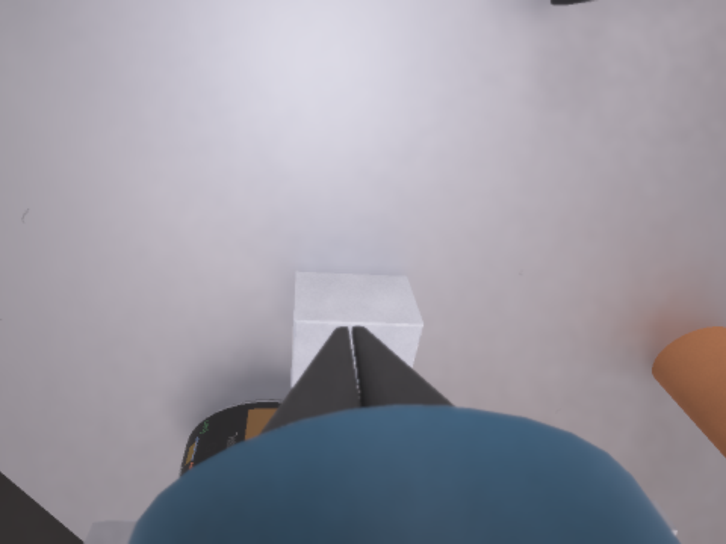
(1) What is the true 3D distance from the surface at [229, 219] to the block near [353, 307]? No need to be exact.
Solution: 5 cm.
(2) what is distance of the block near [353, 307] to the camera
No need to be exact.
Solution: 15 cm.
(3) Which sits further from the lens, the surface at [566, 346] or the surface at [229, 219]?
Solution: The surface at [566, 346].
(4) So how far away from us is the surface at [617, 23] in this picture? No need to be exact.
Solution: 13 cm.
